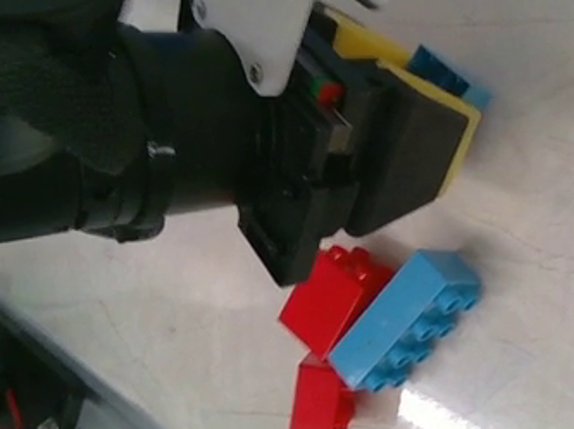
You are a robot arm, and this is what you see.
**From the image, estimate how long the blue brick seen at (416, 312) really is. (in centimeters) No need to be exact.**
approximately 7 centimeters

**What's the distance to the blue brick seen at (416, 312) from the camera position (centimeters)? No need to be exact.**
approximately 27 centimeters

